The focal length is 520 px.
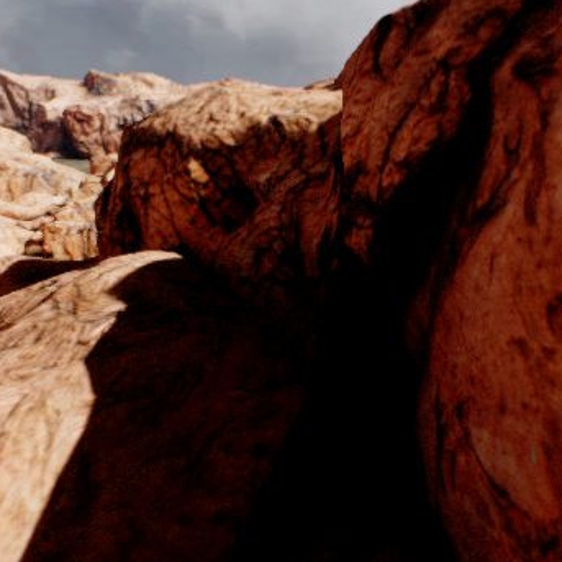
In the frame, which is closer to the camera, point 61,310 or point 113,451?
point 113,451

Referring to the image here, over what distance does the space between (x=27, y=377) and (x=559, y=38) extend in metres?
11.9

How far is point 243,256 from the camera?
16562 millimetres

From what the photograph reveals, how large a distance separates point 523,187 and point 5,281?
26.1 metres

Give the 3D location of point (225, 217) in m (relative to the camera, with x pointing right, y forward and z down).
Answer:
(-1.91, 18.75, -2.22)

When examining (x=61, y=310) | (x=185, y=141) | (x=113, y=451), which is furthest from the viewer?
(x=185, y=141)

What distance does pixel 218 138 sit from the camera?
18.8 metres

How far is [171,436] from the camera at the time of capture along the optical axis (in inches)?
386

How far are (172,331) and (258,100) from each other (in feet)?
36.0

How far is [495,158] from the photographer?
857cm

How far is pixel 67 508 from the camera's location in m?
8.82

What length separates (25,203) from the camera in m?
69.6

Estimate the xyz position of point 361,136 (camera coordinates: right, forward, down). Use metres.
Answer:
(1.80, 11.64, -3.16)

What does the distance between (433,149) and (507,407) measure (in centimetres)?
502

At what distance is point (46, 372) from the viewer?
11.8 meters

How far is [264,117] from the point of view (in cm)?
1835

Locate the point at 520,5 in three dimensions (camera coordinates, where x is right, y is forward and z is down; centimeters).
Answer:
(377, 824, -431)

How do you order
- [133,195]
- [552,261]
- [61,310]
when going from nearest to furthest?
[552,261] < [61,310] < [133,195]

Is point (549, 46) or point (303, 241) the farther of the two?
point (303, 241)

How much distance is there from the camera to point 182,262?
1730 centimetres

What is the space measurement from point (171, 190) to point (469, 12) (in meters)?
12.7

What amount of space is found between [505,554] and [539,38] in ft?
24.1
